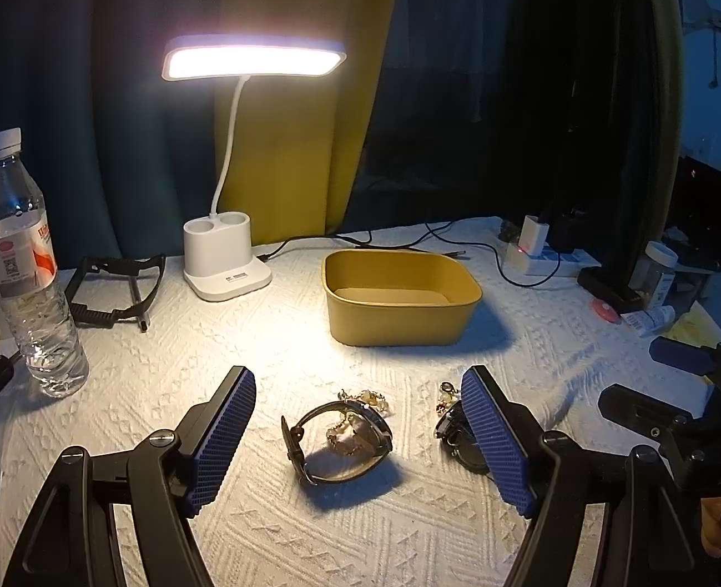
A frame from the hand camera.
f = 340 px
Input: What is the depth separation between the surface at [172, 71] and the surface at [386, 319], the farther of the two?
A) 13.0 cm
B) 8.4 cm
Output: A)
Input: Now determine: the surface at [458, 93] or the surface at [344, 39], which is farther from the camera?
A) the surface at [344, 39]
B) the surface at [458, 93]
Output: B)
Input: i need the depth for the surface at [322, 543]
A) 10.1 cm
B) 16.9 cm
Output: B)
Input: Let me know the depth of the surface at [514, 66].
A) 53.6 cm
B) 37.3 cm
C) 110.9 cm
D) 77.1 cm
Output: D)
